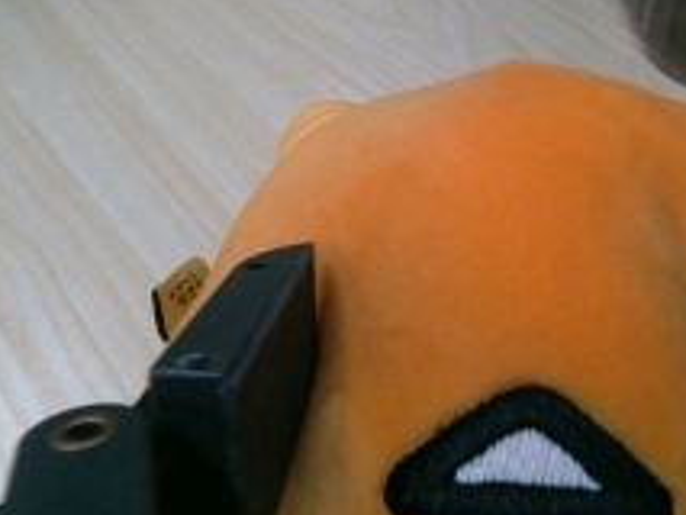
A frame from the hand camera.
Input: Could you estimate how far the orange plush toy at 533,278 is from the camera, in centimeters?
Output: 8.4 centimeters
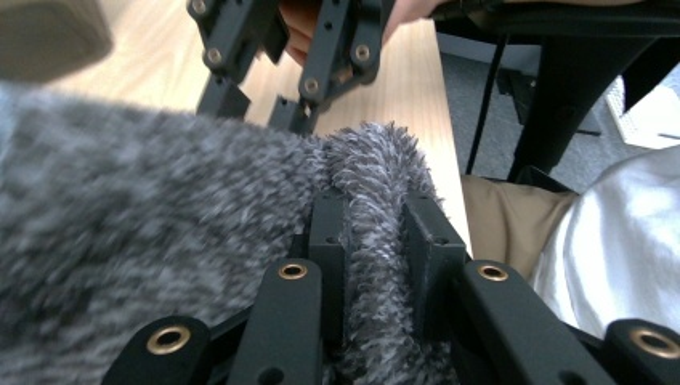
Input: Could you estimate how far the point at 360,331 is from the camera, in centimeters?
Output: 8.1 centimeters
